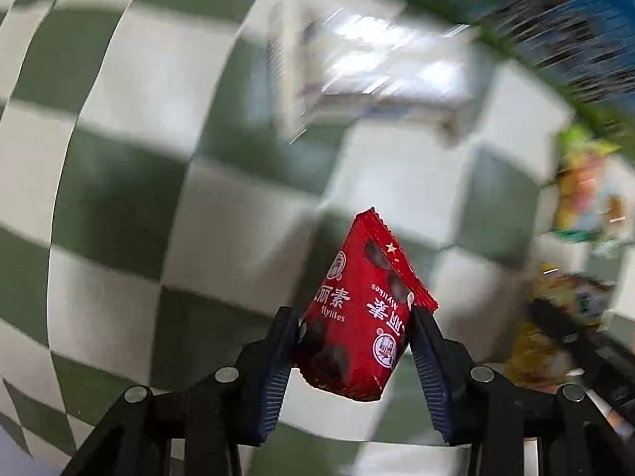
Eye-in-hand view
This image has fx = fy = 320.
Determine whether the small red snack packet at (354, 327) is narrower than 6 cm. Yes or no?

yes

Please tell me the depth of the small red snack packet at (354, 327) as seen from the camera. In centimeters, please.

9.9 cm

